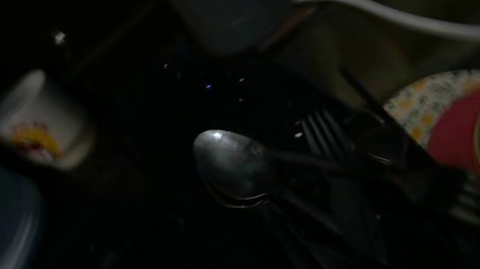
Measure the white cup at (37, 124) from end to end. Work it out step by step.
Physical size ≈ 11.0 cm
Opposite edges: (5, 94), (78, 163)
Size in pixels = √((78 − 5)² + (163 − 94)²) = 100 px
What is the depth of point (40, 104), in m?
0.339
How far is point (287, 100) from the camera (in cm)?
28.3
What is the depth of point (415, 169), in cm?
18.4
